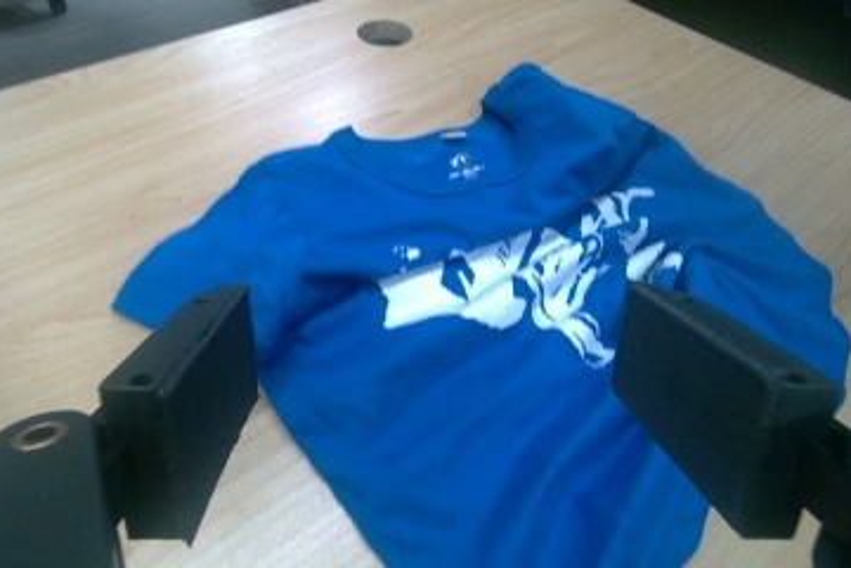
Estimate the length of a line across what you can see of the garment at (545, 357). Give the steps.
Real size ≈ 28.3 cm
Endpoints: (319, 145), (706, 508)
Size in the image = √((706 − 319)² + (508 − 145)²) = 531 px
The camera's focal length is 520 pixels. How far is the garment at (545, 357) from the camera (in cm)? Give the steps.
Depth = focal length × real size / size in the image = 520 × 28.3 / 531 = 27.7 cm
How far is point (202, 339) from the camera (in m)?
0.077
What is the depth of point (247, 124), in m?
0.365
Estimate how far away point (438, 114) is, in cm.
38.0
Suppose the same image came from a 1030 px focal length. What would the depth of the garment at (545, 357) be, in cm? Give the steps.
Depth = focal length × real size / size in the image = 1030 × 28.3 / 531 = 54.9 cm
